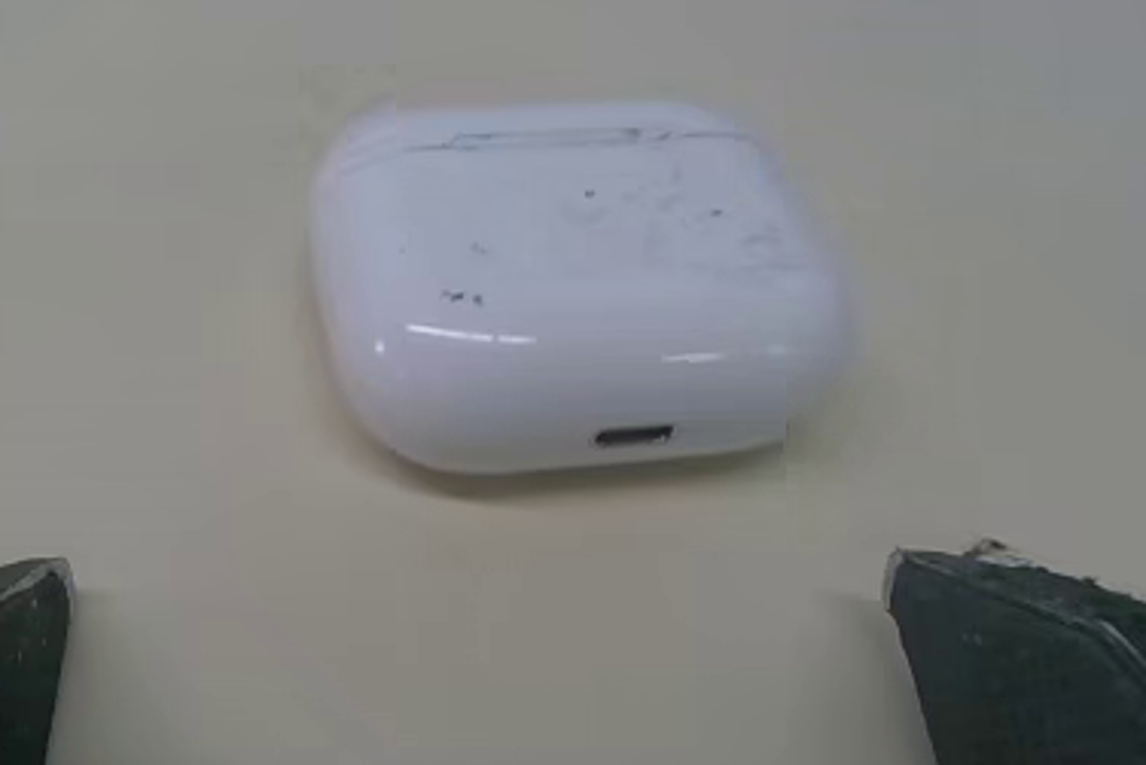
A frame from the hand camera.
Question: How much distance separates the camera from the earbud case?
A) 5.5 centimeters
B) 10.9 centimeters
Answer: B

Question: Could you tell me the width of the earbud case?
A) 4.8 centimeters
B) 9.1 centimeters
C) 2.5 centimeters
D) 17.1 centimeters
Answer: A

